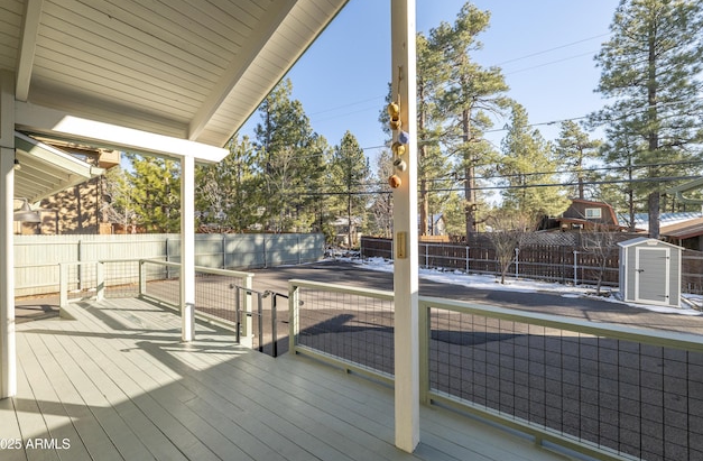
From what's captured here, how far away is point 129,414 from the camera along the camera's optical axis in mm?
2103

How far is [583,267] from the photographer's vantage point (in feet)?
30.6

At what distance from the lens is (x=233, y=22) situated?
237 centimetres

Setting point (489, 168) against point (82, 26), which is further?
point (489, 168)

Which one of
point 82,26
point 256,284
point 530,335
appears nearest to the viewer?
point 82,26

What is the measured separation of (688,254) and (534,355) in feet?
24.1

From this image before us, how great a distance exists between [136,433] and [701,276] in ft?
36.3

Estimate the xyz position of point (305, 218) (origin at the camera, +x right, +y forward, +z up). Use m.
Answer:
(-2.73, 18.74, 0.73)

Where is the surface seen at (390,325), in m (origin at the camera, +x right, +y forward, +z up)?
(0.62, 5.03, -1.52)

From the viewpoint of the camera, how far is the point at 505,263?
10.3 m

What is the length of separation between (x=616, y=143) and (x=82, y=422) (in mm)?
14777

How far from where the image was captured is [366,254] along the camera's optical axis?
17646 mm

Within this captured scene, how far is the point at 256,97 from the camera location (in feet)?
10.7

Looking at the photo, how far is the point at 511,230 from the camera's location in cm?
1081

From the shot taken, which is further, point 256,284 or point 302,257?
point 302,257

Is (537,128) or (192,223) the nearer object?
(192,223)

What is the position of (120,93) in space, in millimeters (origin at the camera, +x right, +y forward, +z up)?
(-2045, 2784, 1211)

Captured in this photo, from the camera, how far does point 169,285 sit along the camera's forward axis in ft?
29.3

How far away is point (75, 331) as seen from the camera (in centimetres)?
387

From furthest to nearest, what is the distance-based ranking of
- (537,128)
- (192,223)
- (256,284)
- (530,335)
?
(537,128) > (256,284) > (530,335) > (192,223)

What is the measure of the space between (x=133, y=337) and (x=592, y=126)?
14.6 meters

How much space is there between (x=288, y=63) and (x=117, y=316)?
4.23m

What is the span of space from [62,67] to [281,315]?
14.5 feet
